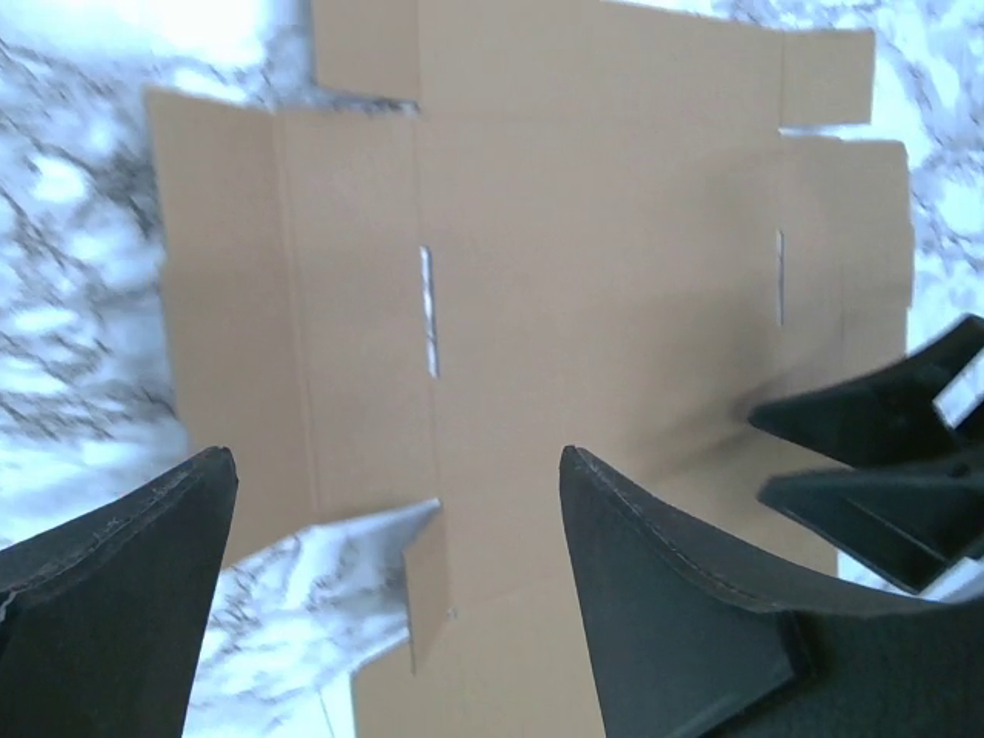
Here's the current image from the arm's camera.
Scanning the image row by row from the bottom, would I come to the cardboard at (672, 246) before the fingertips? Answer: no
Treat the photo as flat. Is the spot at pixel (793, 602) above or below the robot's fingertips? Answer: below
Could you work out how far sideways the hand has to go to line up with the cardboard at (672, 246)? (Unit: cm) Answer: right: 14.9cm
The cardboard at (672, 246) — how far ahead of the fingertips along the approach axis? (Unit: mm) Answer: 219mm
